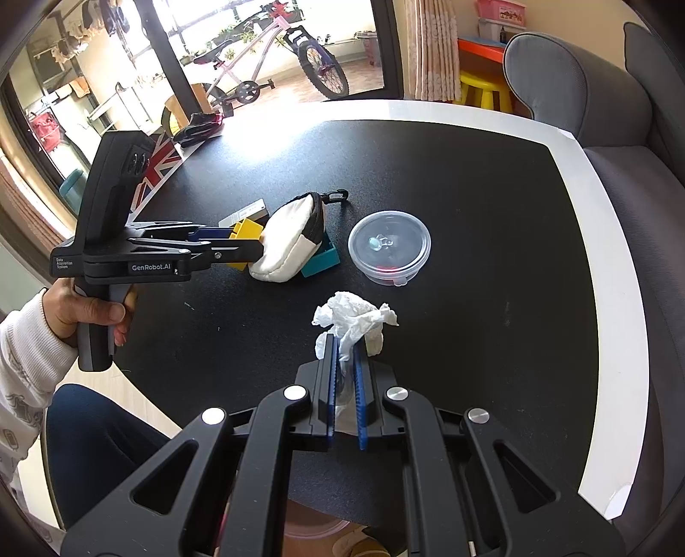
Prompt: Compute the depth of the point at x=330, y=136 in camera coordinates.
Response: About 34 cm.

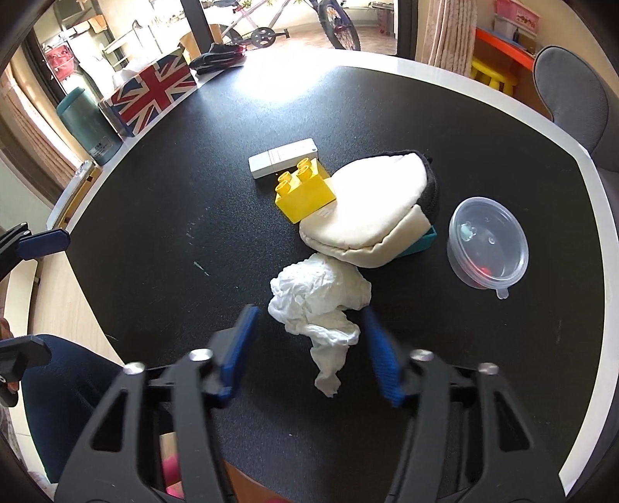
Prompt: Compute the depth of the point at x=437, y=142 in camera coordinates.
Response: About 18 cm.

